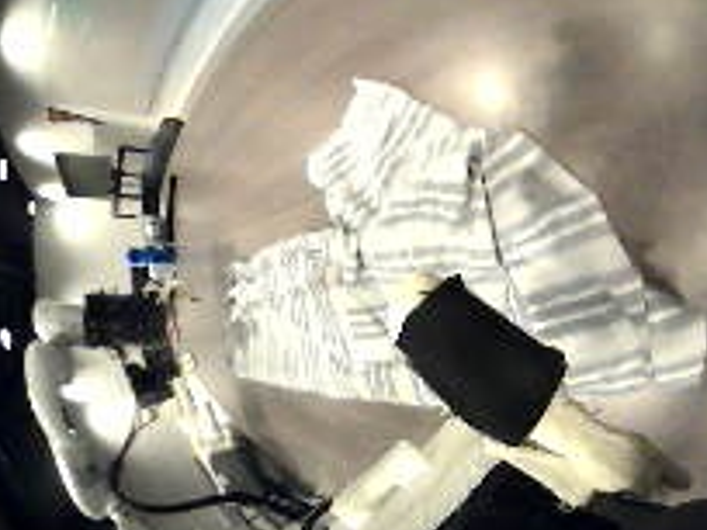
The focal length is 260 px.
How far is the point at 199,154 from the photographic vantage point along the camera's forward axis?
785 mm

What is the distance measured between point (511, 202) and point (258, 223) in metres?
0.438

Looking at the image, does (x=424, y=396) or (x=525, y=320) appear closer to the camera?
(x=525, y=320)

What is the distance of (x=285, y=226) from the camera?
419mm

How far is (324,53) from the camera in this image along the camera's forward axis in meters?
0.329

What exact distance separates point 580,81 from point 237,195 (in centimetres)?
61.3

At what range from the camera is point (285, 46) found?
0.406 m

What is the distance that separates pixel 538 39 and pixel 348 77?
246mm

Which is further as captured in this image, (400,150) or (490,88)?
(400,150)

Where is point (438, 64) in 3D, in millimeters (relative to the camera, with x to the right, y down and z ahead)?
(83, -208, 210)

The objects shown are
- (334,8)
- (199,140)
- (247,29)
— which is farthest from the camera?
(199,140)

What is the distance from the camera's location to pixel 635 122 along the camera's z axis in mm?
104

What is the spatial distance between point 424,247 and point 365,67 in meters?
0.253

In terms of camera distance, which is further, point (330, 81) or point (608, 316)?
point (330, 81)

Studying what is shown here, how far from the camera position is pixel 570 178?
0.384 feet

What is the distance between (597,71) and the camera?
0.367ft

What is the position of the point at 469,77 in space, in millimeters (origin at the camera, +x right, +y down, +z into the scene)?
(108, -178, 191)

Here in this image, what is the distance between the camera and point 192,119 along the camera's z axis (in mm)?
897

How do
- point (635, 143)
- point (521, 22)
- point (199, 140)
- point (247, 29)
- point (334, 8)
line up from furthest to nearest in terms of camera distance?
1. point (199, 140)
2. point (247, 29)
3. point (334, 8)
4. point (521, 22)
5. point (635, 143)

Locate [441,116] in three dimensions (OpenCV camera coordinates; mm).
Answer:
(82, -142, 213)

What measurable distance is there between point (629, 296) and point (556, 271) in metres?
0.056

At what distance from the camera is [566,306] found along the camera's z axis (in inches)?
5.67

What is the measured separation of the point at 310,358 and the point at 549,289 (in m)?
0.326
